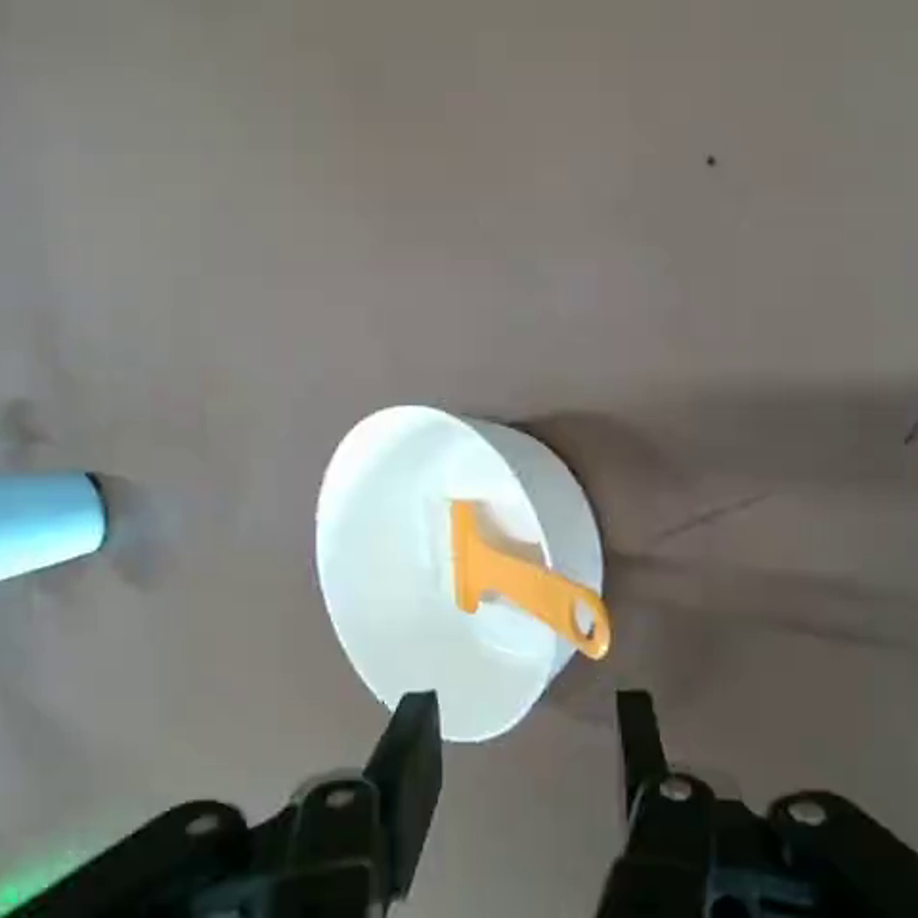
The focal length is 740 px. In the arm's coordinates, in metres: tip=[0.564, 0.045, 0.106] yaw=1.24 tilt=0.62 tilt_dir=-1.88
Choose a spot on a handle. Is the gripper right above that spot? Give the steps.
Handle: pixel (544, 593)
Spot straight below the gripper: (734, 593)
Error right in the picture ≈ -0.040 m
Error up in the picture ≈ 0.005 m
Picture right, in the arm's axes = (cos(yaw), sin(yaw)) = (cos(1.24), sin(1.24)) = (0.325, 0.946)
Picture up, in the arm's axes = (-sin(yaw), cos(yaw)) = (-0.946, 0.325)
Move = error right × picture right + error up × picture up = -0.040 × (0.325, 0.946) + 0.005 × (-0.946, 0.325) = (-0.018, -0.036) m
Target = tip + move = (0.564, 0.045) + (-0.018, -0.036) = (0.546, 0.009) m
Distance to move = √((-0.018)² + (-0.036)²) = 0.040 m
Lined up (within 0.02 m)? 0.040 ≥ 0.02, so no
